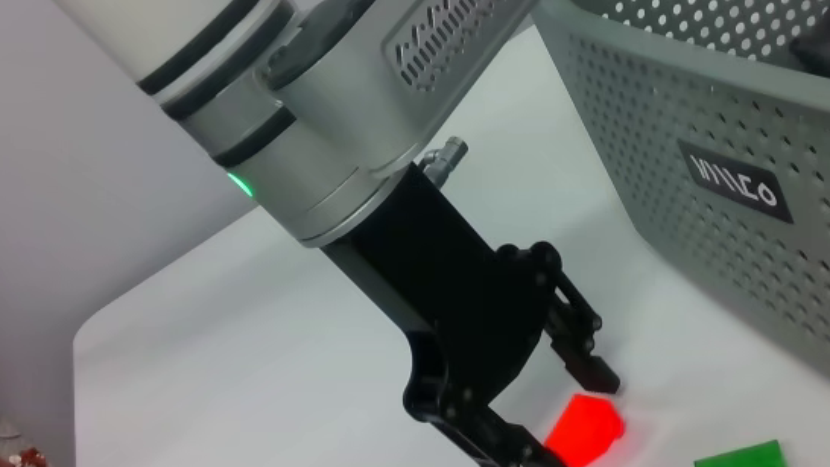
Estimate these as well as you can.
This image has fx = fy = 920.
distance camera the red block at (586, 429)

Depth: 39.0 cm.

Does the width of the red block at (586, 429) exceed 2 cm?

yes

